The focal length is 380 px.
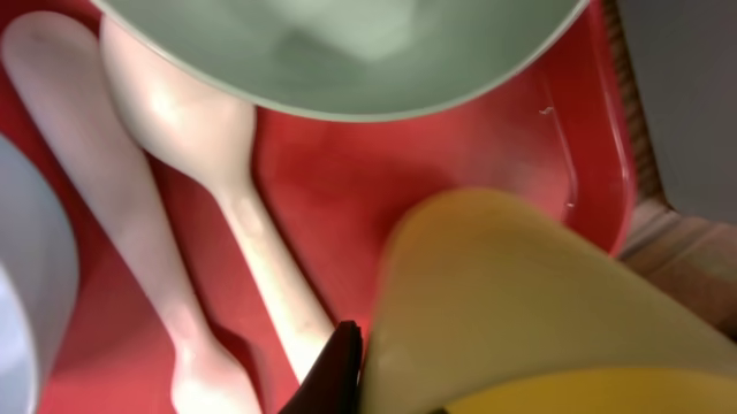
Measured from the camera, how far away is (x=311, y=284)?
136mm

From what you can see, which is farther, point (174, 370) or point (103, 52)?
point (174, 370)

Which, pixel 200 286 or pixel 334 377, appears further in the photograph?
pixel 200 286

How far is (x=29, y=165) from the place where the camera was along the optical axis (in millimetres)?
97

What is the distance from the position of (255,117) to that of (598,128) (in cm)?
11.6

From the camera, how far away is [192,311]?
0.12m

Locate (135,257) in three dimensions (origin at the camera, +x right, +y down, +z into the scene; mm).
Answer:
(-70, 15, 110)

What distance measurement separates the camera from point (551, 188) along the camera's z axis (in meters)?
0.14

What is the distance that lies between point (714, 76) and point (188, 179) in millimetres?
168

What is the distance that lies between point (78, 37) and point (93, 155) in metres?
0.03

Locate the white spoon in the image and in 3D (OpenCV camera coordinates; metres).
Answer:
(219,173), at (-0.043, -0.010, 0.108)

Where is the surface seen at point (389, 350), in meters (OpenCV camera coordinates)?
(0.004, 0.028, 0.074)

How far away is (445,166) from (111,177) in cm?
10.3

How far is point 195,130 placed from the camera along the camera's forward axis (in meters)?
0.10

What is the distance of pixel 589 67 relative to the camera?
0.12 meters

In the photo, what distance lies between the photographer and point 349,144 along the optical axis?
12.1cm

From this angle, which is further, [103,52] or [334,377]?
[103,52]

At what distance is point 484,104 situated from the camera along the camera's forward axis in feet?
0.42
